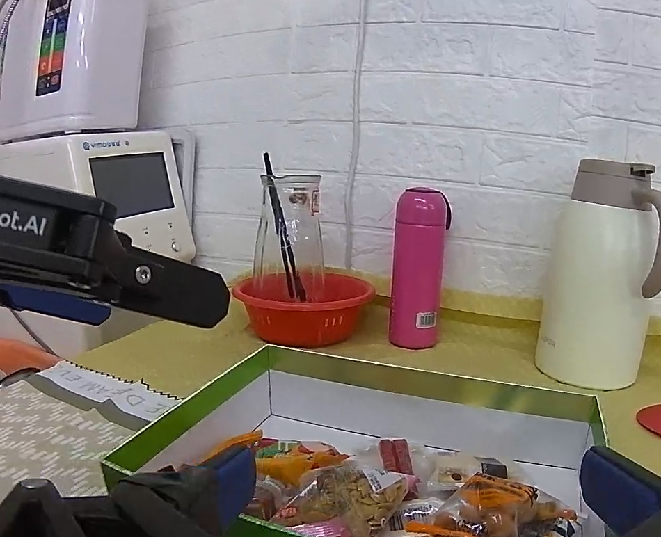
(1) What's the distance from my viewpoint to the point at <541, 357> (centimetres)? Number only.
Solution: 58.0
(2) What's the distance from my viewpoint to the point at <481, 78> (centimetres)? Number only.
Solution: 64.7
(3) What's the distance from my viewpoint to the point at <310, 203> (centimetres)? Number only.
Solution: 66.2
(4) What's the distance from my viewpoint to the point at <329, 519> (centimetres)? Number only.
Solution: 25.0
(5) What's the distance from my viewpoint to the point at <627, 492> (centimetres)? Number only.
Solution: 9.0
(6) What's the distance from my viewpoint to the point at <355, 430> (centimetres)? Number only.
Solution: 42.8
